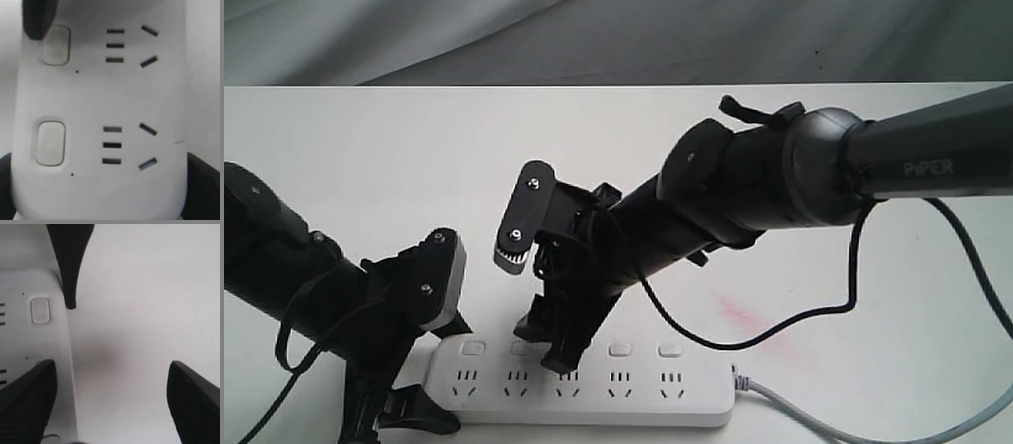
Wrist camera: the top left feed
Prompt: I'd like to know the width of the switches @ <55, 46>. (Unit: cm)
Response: About 1.2 centimeters

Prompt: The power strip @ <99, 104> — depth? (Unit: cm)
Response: About 10.0 centimeters

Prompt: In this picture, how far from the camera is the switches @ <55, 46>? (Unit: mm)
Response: About 106 millimeters

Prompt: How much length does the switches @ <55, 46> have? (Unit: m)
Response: About 0.017 meters

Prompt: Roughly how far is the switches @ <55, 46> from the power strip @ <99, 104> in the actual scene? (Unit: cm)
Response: About 3.0 centimeters

